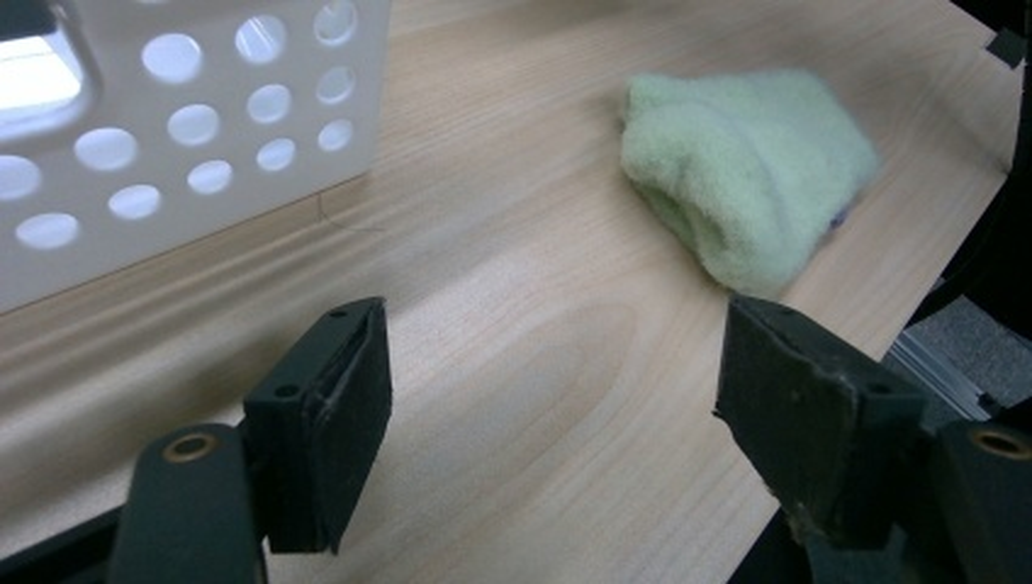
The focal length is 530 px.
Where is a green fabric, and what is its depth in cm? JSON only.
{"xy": [750, 159], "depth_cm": 15.6}
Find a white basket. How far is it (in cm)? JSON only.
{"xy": [217, 122], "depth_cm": 10.4}
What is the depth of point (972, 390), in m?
0.918
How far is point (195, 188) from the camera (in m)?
0.114
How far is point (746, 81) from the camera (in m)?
0.199
